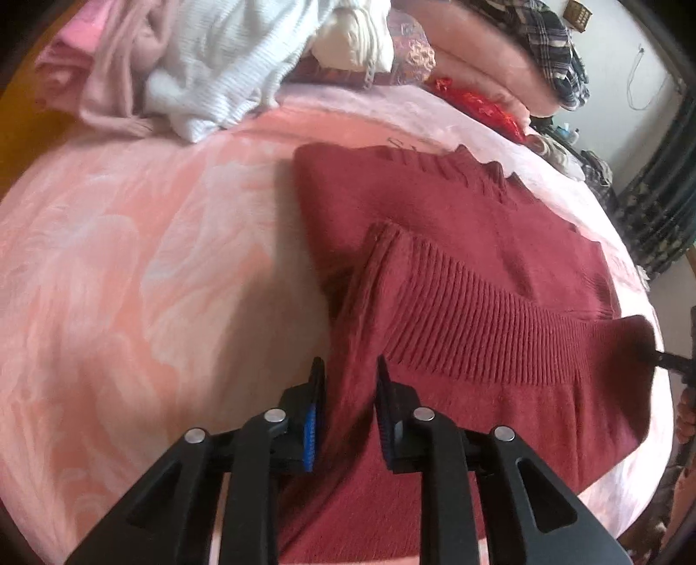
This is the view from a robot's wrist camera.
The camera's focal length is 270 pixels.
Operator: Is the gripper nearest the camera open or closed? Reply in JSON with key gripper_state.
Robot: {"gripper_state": "open"}
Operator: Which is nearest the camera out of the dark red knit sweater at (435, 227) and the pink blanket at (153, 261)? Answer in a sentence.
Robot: Of the dark red knit sweater at (435, 227) and the pink blanket at (153, 261), the lower depth value goes to the pink blanket.
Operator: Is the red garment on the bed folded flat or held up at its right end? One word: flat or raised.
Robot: Raised
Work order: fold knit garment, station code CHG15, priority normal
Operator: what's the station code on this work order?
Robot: CHG15
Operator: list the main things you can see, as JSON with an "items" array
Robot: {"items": ["dark red knit garment", "pink and white patterned bedding", "pile of light-coloured clothes", "plaid fabric", "black gripper jaws", "dark patterned curtain"]}
